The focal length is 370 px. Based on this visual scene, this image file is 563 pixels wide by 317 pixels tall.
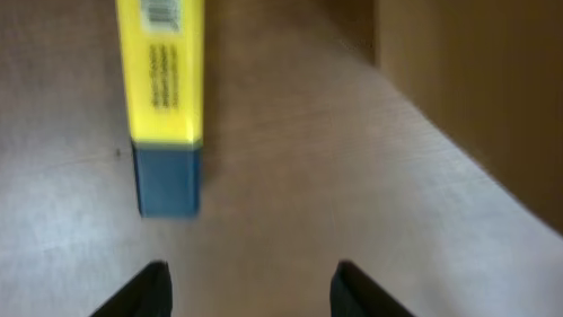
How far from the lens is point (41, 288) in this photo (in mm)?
176

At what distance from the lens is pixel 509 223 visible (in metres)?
0.18

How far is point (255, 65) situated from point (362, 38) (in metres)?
0.04

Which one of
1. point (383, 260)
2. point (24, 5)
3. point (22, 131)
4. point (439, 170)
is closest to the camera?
point (24, 5)

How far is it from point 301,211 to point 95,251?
98 mm

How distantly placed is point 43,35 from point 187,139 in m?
0.06

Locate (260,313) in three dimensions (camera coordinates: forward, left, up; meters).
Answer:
(0.198, 0.012, -0.083)

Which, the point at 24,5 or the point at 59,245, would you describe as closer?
the point at 24,5

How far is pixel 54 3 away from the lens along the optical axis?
0.11 meters

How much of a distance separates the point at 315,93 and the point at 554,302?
0.19 metres

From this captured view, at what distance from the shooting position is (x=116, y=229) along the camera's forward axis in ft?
0.53

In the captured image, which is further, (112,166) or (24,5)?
(112,166)

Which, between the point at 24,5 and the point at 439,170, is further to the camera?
the point at 439,170

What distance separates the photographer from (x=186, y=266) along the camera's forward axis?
0.18 m

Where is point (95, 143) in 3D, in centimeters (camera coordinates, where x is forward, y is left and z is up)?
(13.9, 7.3, 0.6)

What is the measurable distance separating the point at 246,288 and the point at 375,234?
70 millimetres

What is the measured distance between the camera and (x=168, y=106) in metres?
0.12

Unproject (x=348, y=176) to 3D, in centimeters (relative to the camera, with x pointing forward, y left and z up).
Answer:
(15.7, -2.8, -0.8)

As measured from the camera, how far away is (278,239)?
6.78 inches

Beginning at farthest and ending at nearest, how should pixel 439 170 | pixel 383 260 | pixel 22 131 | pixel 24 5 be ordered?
pixel 383 260
pixel 439 170
pixel 22 131
pixel 24 5

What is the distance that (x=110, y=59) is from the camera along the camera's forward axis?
0.12 meters

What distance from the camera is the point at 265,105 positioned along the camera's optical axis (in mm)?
139

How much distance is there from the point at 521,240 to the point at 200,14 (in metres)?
0.18
